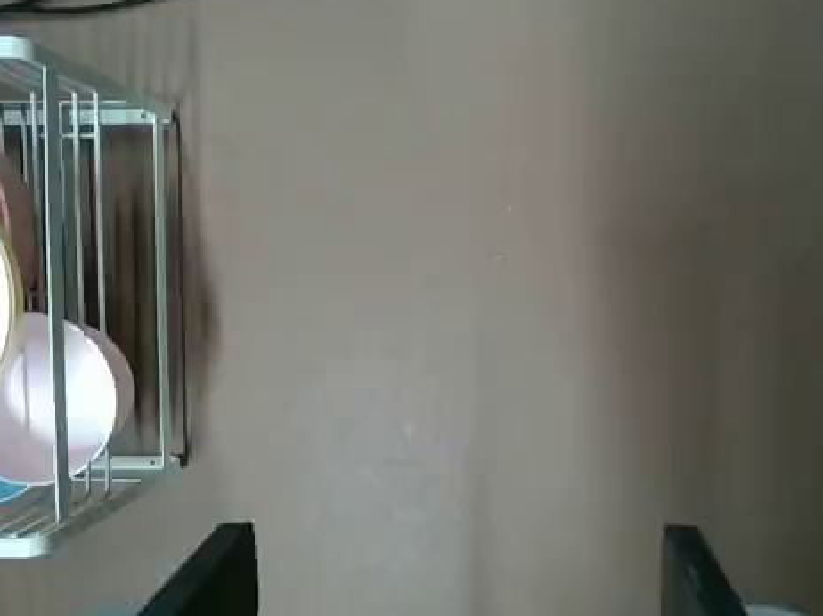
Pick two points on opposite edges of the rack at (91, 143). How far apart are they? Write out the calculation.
Physical size ≈ 30.6 cm
Edges: (57, 56), (57, 545)
Size in the image = 545 - 56 = 489 px
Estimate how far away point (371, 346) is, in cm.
58.7
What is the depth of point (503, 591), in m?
0.59
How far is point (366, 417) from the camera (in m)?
0.59
